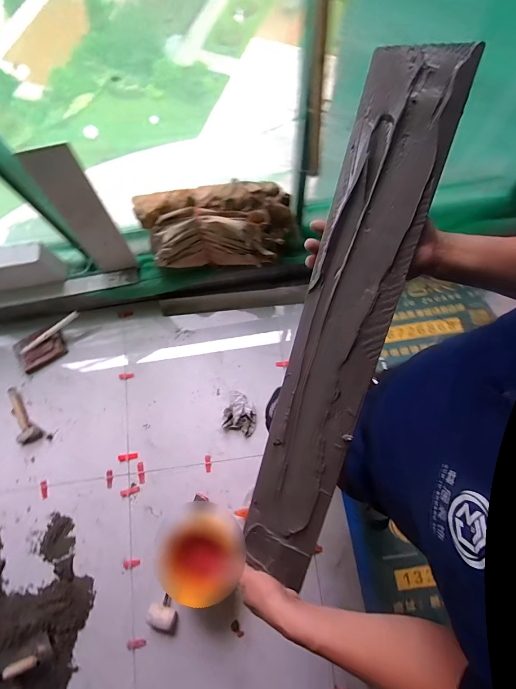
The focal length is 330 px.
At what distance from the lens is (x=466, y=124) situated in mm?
1294

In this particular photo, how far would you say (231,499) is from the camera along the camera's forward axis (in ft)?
4.592

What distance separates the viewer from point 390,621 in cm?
42.5

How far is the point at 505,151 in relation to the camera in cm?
136.9

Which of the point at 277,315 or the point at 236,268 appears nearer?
the point at 236,268

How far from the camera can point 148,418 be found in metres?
1.507

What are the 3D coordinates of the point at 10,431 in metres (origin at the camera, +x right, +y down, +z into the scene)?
(-1.121, 0.394, 1.488)

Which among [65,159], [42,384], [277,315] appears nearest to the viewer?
[65,159]

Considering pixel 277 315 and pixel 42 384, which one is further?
pixel 277 315

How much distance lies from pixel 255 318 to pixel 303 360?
220.2 cm

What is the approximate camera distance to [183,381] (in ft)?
5.043

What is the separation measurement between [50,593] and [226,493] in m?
0.786

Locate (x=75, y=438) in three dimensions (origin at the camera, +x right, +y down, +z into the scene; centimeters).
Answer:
(-83.0, 42.7, 149.7)

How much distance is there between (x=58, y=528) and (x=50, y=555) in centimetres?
10.1

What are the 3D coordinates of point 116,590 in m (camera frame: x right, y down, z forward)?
(-0.566, 0.983, 1.317)

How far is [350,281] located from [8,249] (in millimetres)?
1501

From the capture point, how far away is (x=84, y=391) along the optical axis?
5.045 ft

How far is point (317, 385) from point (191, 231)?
1.023 meters

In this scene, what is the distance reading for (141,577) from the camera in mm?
1320

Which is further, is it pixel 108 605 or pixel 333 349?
pixel 108 605

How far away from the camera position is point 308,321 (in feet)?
1.597

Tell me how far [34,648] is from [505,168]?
106.15 inches

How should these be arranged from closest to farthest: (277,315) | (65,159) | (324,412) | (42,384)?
(324,412)
(65,159)
(42,384)
(277,315)
